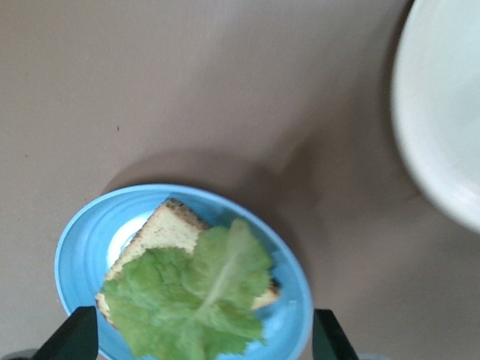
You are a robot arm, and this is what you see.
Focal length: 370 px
What is the depth value of the lettuce seen at (188,299)? I need it in inches. Roughly is fine.
Answer: 10
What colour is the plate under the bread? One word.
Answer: Blue
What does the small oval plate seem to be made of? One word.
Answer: Plastic
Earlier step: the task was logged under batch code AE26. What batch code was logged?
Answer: Batch code AE26
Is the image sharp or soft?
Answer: Slightly soft and grainy
